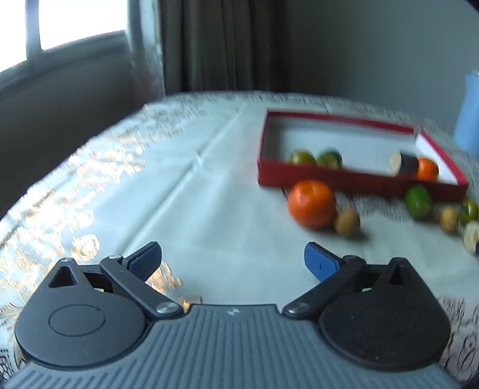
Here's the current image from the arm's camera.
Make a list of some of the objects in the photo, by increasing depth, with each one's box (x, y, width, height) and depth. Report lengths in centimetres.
green lime: [405, 185, 27, 34]; 17.6 cm
green lime: [288, 150, 28, 15]; 23.4 cm
green lime: [316, 149, 26, 20]; 24.2 cm
red and white tray: [258, 111, 211, 91]; 31.8 cm
gray curtain: [128, 0, 160, 99]; 62.7 cm

